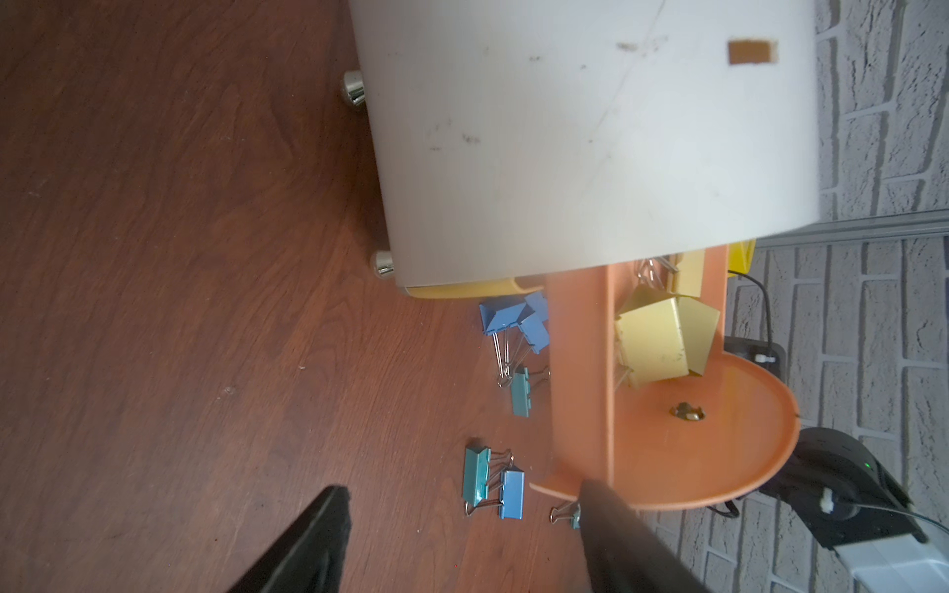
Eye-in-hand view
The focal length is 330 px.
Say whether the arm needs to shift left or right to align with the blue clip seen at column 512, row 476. Right
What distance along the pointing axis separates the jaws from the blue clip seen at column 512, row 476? Approx. 19.9 centimetres
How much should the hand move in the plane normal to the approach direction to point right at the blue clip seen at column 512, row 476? Right 5.2 centimetres, down 25.8 centimetres
